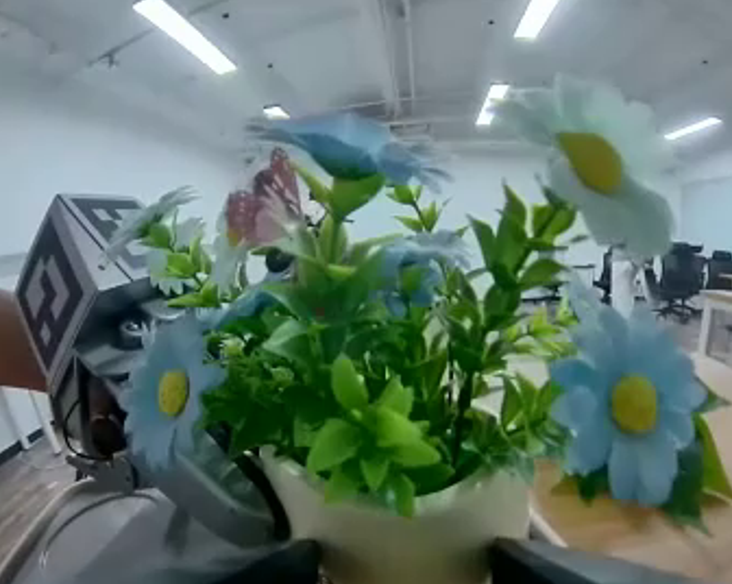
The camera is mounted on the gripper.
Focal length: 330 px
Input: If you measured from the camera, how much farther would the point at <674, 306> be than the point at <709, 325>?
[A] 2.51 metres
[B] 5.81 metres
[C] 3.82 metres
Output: [A]
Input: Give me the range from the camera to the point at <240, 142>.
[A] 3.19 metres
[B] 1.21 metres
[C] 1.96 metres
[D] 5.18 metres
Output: [D]
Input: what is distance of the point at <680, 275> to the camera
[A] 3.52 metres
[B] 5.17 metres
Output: [A]
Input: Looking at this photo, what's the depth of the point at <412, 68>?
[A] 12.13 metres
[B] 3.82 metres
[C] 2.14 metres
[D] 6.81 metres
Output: [B]
